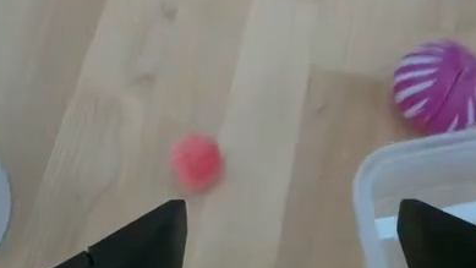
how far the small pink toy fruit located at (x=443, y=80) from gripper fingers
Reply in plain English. The distance from the fingertips to the small pink toy fruit located at (x=443, y=80) is 152 mm.
